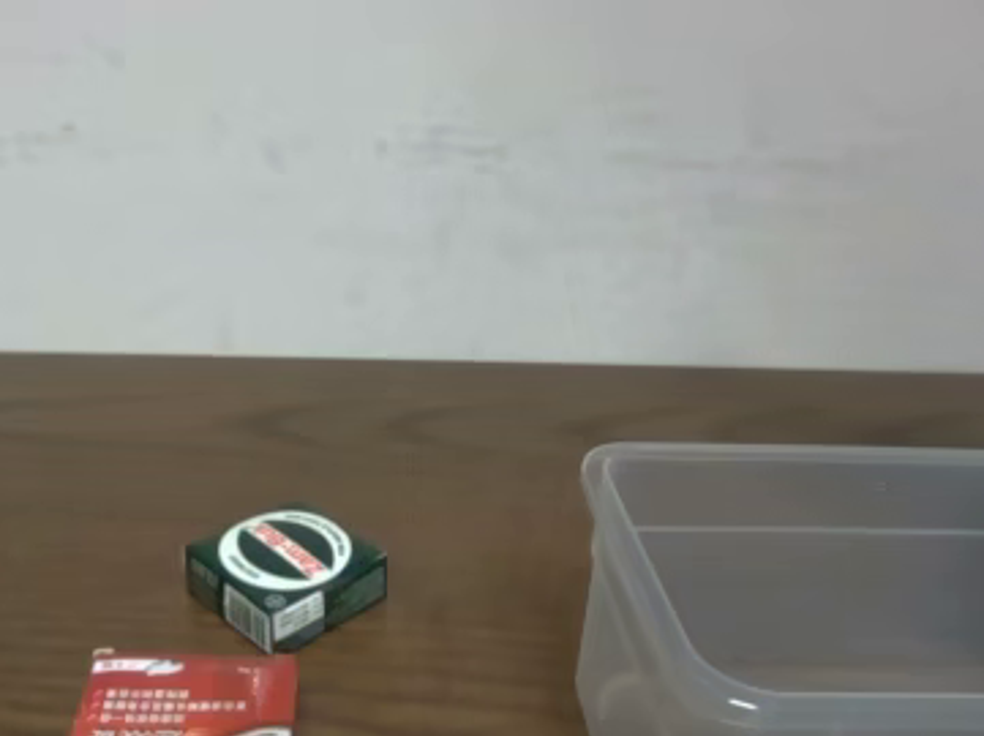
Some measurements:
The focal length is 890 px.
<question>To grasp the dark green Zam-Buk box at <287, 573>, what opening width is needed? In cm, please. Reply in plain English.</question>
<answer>The true width of the dark green Zam-Buk box at <287, 573> is 7.0 cm.</answer>
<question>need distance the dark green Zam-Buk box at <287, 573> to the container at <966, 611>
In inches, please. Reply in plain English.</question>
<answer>The segment joining the dark green Zam-Buk box at <287, 573> and the container at <966, 611> has a length of 10.7 in.</answer>
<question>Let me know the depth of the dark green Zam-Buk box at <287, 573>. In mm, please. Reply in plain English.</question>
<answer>The camera sees the dark green Zam-Buk box at <287, 573> at a depth of 363 mm.</answer>
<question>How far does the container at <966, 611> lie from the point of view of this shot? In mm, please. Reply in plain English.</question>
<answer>The distance from the camera to the container at <966, 611> is 347 mm.</answer>
